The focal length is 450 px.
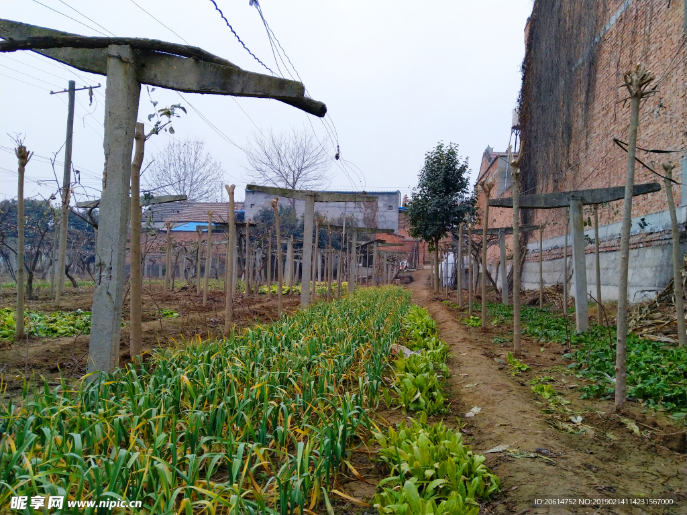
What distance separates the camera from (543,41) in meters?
17.3

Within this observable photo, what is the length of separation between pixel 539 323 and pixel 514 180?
4.40 meters

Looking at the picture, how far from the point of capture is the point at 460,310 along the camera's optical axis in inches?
505

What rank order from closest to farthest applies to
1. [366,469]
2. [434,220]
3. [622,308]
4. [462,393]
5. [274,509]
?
[274,509] < [366,469] < [622,308] < [462,393] < [434,220]

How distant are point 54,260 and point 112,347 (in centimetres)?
882

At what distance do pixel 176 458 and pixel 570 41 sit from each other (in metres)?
17.6

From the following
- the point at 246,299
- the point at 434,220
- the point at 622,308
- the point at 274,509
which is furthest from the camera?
the point at 434,220

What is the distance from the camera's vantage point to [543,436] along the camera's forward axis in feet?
10.6

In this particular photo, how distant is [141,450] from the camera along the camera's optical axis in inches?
101

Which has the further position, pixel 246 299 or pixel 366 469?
pixel 246 299

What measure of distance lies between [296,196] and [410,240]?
33610mm

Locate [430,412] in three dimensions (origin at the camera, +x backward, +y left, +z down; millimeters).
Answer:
(-3990, -763, 1364)

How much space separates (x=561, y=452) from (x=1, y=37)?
581 cm

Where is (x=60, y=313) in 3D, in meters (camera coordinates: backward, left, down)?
(-8.02, 5.00, 0.99)

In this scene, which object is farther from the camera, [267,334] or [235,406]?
[267,334]

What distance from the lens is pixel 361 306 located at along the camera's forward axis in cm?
897

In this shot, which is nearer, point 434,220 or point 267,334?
point 267,334

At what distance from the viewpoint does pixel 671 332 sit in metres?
6.82

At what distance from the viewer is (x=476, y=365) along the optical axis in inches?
218

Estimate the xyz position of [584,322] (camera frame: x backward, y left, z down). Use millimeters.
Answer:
(-7965, -4229, 1147)

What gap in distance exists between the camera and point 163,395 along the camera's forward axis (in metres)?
3.11

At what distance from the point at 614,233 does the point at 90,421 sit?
40.8 ft

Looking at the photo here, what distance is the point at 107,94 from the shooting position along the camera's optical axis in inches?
161
